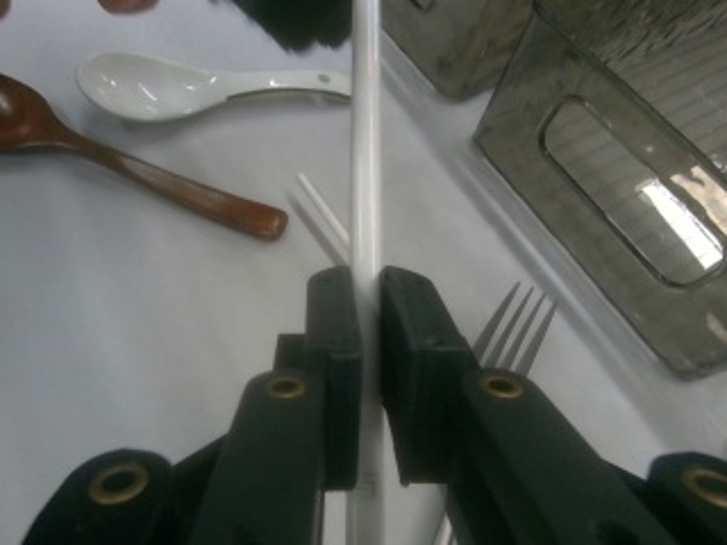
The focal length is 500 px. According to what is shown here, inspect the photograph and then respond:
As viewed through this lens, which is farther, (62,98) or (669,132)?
(62,98)

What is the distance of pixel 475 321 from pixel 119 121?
19.2 cm

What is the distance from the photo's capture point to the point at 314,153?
0.24m

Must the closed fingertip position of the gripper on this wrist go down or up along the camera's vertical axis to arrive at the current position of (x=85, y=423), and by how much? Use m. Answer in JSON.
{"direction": "down", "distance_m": 0.049}

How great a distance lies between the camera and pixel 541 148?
0.720 ft

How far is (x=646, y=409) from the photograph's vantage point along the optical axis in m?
0.21

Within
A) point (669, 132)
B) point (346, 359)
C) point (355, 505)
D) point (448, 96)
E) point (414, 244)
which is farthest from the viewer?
point (448, 96)

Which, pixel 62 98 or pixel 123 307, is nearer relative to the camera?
pixel 123 307

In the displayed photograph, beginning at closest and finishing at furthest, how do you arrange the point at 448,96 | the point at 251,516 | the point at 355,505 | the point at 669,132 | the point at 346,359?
the point at 251,516 → the point at 346,359 → the point at 355,505 → the point at 669,132 → the point at 448,96

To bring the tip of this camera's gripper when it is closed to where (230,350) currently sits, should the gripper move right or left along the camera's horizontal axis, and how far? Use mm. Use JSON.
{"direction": "left", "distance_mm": 52}

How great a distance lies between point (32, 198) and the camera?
0.677 ft

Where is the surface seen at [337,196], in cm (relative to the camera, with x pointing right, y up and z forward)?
(-1.3, 3.6, 23.2)

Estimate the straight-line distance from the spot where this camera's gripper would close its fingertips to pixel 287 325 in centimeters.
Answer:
9.4

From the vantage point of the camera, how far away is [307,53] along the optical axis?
27.1 cm

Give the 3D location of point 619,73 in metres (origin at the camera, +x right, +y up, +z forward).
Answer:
(0.147, 0.115, 0.297)

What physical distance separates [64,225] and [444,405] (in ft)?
0.65

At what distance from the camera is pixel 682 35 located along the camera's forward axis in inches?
12.37

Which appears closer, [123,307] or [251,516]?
[251,516]

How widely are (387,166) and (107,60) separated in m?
0.14

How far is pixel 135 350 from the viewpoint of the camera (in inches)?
7.30

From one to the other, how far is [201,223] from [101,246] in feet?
0.14

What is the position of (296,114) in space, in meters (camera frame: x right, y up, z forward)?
(-0.035, 0.081, 0.250)

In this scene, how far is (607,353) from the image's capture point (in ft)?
0.72

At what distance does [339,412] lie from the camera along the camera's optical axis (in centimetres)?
6.8

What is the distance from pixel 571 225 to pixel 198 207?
16.4cm

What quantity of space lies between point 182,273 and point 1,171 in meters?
0.10

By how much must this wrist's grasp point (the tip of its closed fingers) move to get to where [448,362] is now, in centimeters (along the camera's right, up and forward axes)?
(1.2, -0.6, -4.3)
